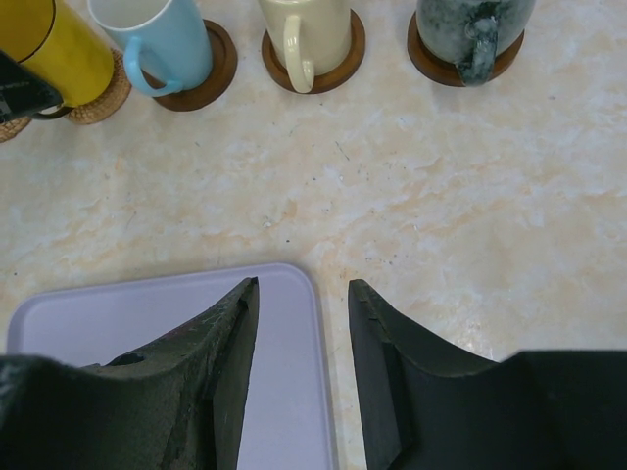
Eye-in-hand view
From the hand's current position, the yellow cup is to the left.
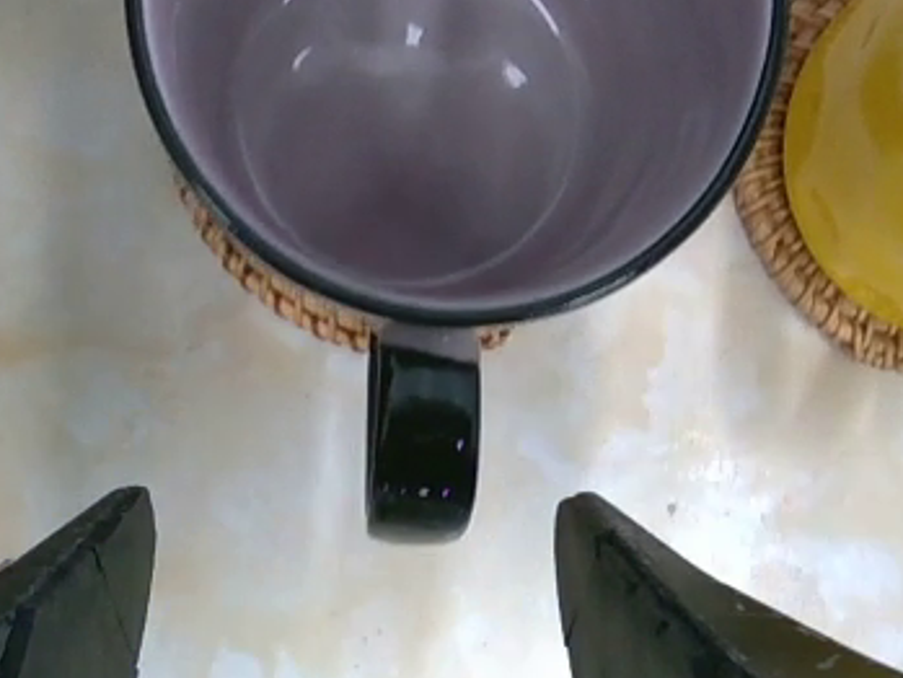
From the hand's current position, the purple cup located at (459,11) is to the right.
